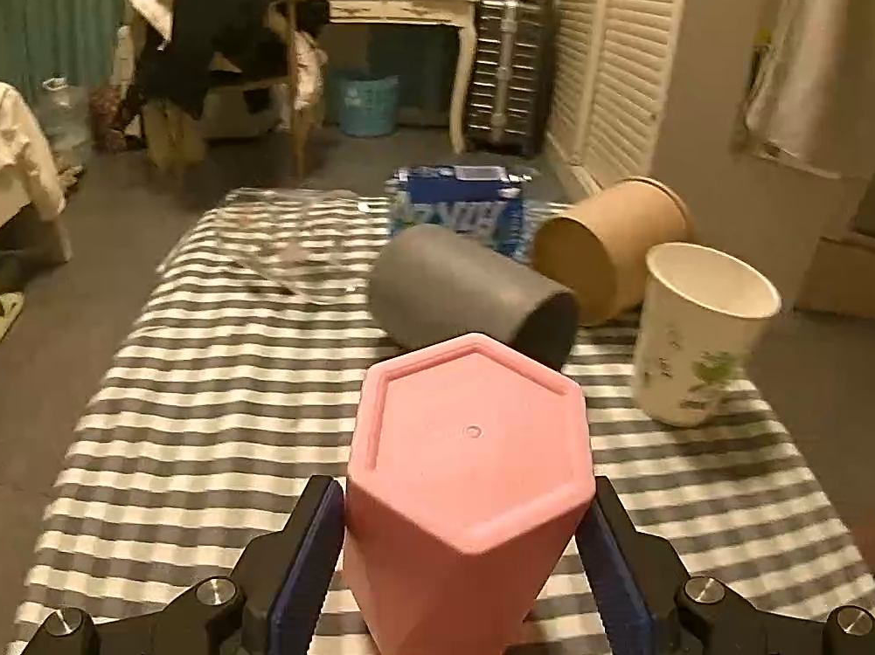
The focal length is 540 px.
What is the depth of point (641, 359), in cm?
27.9
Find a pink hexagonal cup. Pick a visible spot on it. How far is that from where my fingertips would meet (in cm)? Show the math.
Where the fingertips would meet: pixel (457, 491), depth: about 13.1 cm
Pink hexagonal cup: pixel (469, 497), depth: about 10.3 cm
Ahead = object depth - fingertip depth = 10.3 - 13.1 = -2.8 cm
Right of the fingertips: about 0.2 cm
Down from the fingertips: about -0.6 cm
Distance = sqrt(ahead^2 + right^2 + down^2) = sqrt((-2.8)^2 + 0.2^2 + (-0.6)^2) = 2.9 cm
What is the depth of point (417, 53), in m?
2.254
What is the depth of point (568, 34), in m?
1.986
